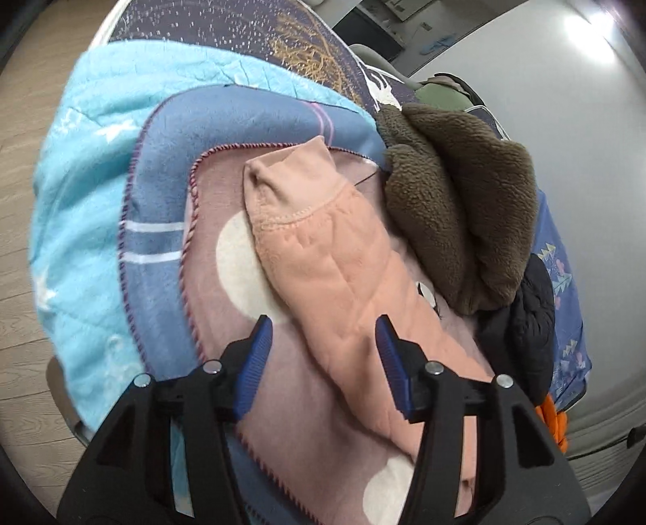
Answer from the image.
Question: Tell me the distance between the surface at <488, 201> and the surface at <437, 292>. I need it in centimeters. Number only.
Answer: 12

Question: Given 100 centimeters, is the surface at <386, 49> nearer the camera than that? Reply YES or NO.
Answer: NO

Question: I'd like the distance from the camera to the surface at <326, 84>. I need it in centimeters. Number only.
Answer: 22

